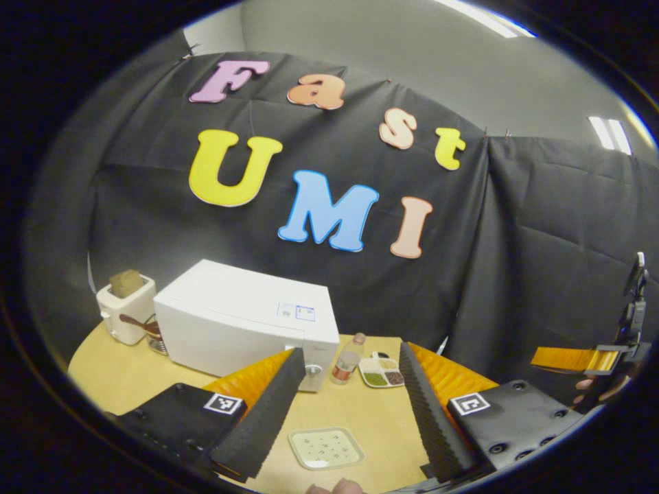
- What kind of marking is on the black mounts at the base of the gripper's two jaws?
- Each one has a square black-and-white marker on it.
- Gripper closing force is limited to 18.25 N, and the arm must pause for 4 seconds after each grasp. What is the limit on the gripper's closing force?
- The gripper's closing force is limited to 18.25 N.
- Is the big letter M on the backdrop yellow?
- No, the letter M is blue.
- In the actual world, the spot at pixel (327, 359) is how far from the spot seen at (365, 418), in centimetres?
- 26 centimetres
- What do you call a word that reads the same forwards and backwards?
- A word that reads the same in both directions is called a palindrome.
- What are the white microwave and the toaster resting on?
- A light wood-coloured table
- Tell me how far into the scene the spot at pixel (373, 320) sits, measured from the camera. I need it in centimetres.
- 104 centimetres
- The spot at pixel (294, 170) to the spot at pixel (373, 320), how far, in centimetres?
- 88 centimetres
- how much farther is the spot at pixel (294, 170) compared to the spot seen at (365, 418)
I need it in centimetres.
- 39 centimetres
